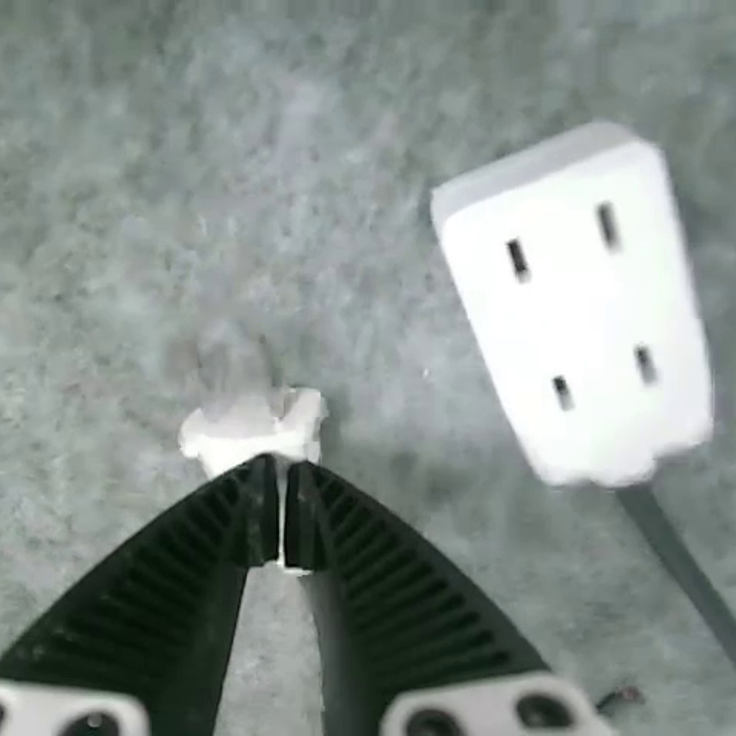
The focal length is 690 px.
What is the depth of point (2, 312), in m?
0.123
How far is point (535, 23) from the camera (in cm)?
9.7
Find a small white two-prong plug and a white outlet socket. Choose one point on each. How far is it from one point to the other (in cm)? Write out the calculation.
Small white two-prong plug: at (252, 431), depth: about 12.0 cm
White outlet socket: at (581, 307), depth: about 9.8 cm
Offset in the image plane: about 5.3 cm
Depth offset = 12.0 - 9.8 = 2.2 cm
Straight-line distance = sqrt(offset in the image plane^2 + depth offset^2) = sqrt(5.3^2 + 2.2^2) = 5.7 cm
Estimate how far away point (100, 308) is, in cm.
12.2
